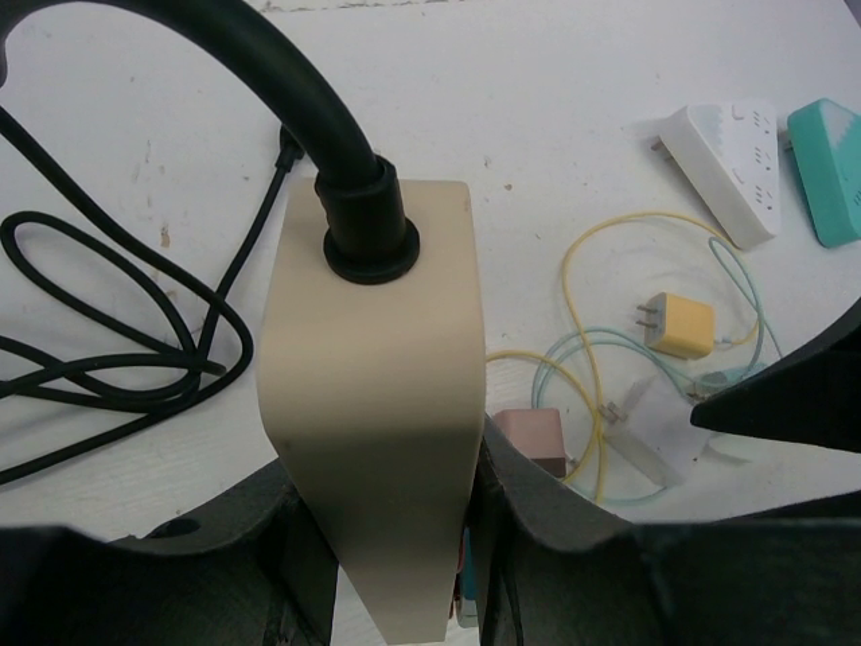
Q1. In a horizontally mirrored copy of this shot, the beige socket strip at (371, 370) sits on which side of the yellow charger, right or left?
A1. Right

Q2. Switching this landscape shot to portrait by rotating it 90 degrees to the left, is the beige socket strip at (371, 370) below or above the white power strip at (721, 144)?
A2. Below

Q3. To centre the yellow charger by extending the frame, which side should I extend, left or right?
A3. Right

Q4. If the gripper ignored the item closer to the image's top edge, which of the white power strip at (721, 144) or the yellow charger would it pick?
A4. The yellow charger

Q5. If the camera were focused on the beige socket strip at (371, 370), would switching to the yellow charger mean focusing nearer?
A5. No

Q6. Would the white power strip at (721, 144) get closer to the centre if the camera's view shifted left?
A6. No

